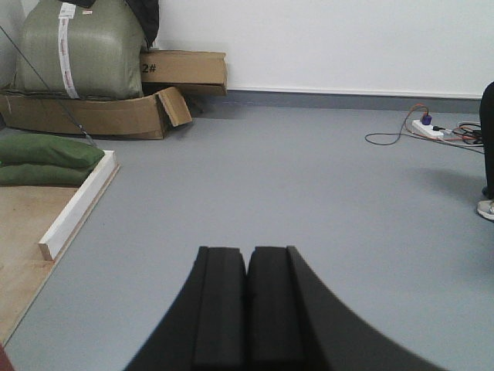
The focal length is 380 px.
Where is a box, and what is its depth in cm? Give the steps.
Pixel: (197, 73)
Edge pixels: (182, 92), (184, 51)
Apparent size = sqrt((184 - 182)**2 + (92 - 51)**2) = 41 px
Actual size ~ 25.6 cm
Distance = focal length * actual size / apparent size = 380 * 25.6 / 41 = 237.3 cm
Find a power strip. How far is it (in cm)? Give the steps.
Pixel: (422, 129)
Edge pixels: (412, 124), (442, 136)
Apparent size = sqrt((442 - 412)**2 + (136 - 124)**2) = 32 px
Actual size ~ 19.0 cm
Distance = focal length * actual size / apparent size = 380 * 19.0 / 32 = 225.6 cm
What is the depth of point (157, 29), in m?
2.270
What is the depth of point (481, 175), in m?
1.890
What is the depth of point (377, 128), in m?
2.346
